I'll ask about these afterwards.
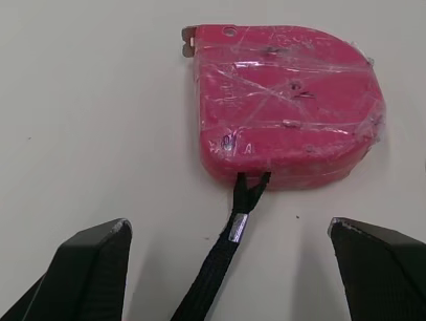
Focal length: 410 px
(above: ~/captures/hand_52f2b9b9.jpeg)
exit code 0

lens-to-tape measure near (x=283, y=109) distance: 12.7 cm.
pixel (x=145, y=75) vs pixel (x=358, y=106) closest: Pixel (x=358, y=106).
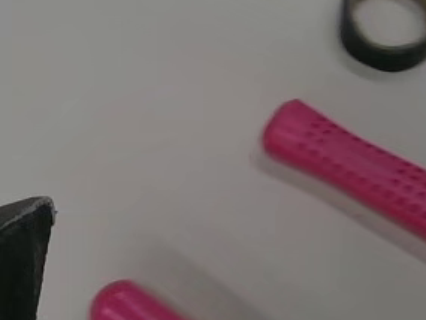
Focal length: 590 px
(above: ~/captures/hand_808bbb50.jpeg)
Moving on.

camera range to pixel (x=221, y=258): 19.8 cm.
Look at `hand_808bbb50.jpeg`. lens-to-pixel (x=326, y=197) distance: 20.4 cm.
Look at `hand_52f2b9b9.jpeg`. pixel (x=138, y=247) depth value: 11.3 cm.
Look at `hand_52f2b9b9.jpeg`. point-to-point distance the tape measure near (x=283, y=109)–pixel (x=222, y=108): 1.9 cm.
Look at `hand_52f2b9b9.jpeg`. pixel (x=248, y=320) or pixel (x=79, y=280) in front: Pixel (x=79, y=280).
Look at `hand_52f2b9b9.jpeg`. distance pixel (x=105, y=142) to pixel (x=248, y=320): 7.2 cm.
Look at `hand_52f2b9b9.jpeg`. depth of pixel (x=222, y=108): 12.7 cm.
